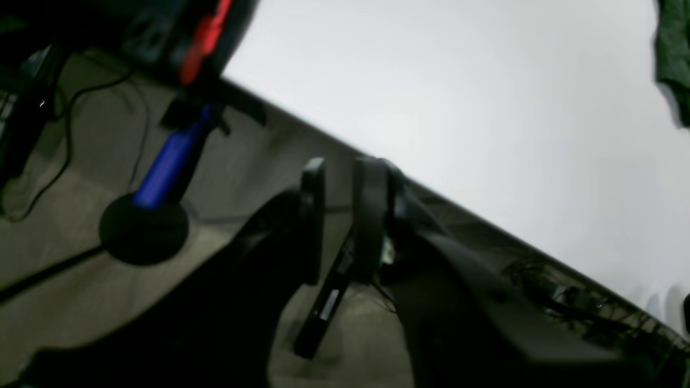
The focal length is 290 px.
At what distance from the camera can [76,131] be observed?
76.1cm

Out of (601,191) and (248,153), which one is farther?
(248,153)

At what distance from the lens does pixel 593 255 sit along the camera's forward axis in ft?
0.846

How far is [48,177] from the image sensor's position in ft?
2.490

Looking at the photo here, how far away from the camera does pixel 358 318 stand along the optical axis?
0.883m

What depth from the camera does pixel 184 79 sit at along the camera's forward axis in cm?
18.0

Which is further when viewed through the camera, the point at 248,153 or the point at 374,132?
the point at 248,153

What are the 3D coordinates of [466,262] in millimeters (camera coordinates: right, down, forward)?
(28, 16, 70)

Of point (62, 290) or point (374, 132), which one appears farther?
point (62, 290)

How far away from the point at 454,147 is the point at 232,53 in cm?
17.0

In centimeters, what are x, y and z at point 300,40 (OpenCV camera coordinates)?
(-3.4, -10.7, 19.9)

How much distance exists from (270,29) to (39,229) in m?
0.974

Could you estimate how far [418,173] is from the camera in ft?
0.723

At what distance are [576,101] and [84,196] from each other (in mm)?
1038

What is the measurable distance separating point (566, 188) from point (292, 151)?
2.275 ft

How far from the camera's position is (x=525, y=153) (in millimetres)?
237

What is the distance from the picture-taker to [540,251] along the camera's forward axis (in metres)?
0.249

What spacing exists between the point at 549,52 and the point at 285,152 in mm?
689

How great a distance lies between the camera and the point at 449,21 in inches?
8.54

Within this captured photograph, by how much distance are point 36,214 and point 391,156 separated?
101.9cm

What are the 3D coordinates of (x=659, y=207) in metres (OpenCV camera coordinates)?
(0.288, 0.010, 0.268)
